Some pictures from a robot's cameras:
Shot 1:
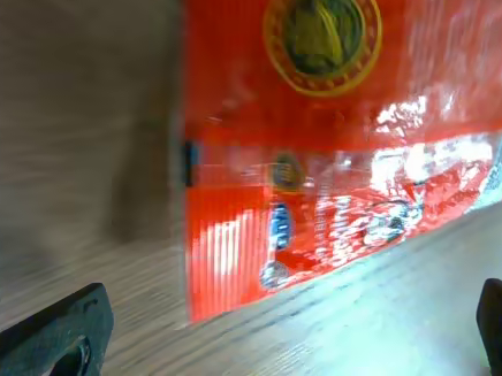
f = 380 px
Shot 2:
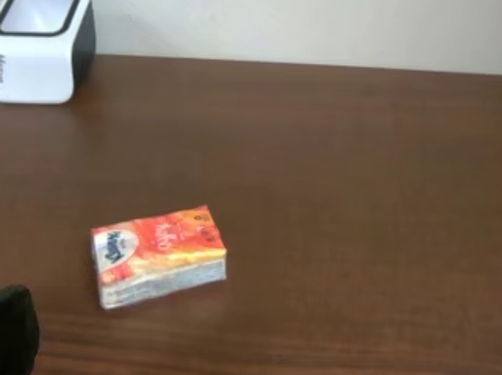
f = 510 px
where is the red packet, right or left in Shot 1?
Right
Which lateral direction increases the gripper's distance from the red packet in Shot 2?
Right
